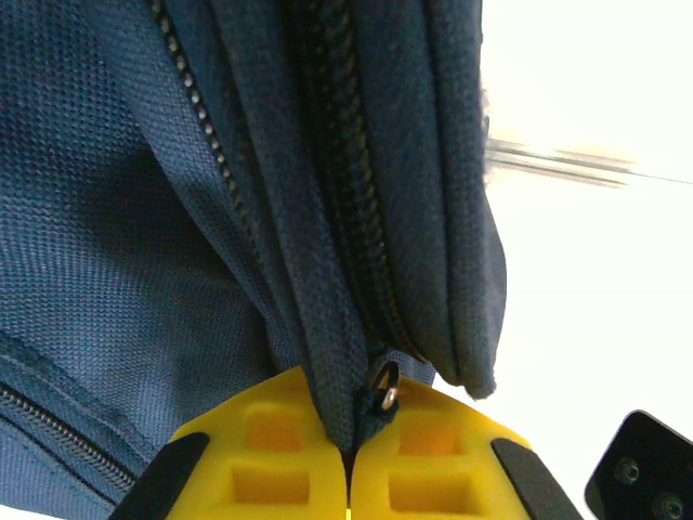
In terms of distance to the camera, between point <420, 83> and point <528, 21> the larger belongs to point <528, 21>.
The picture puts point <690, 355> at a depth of 0.576 m.
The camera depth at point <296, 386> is 0.079 m.
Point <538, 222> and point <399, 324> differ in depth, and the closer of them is point <399, 324>.
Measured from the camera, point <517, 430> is 0.599 m away.
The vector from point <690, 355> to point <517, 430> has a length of 0.256 m.
